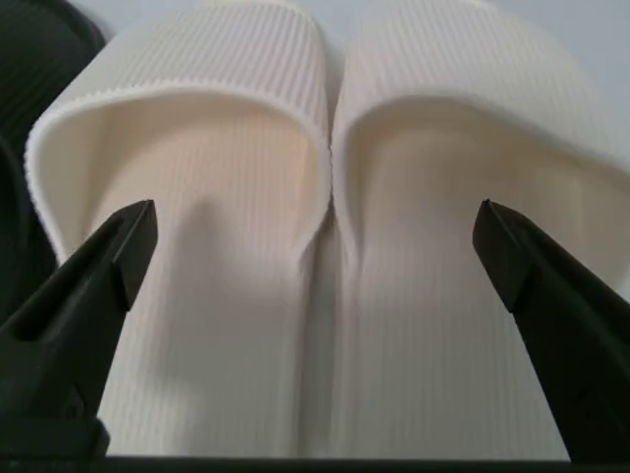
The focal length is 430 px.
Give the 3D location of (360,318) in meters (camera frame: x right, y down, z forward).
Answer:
(0.015, 0.028, 0.146)

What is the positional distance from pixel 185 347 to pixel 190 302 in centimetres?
1.5

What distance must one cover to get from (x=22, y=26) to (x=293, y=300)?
17.0 centimetres

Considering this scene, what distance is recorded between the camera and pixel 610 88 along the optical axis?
0.741 ft

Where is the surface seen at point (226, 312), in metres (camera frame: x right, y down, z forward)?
(-0.032, 0.027, 0.150)

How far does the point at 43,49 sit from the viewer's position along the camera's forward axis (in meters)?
0.182

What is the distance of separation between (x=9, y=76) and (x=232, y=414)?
151 millimetres

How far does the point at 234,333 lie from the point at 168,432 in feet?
0.122

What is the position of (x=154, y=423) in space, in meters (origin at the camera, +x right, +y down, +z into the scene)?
(-0.052, 0.060, 0.135)

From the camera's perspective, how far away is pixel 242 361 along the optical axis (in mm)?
146

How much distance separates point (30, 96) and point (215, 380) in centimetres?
13.0

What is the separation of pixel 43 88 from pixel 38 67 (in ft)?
0.044

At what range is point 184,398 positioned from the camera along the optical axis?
139mm

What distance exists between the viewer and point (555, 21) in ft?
0.811

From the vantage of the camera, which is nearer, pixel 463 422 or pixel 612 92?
pixel 463 422

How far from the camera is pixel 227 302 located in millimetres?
151

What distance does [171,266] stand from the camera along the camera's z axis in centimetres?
15.1

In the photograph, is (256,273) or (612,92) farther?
(612,92)

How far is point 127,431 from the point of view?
0.437 feet

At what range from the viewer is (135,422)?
13.5 cm
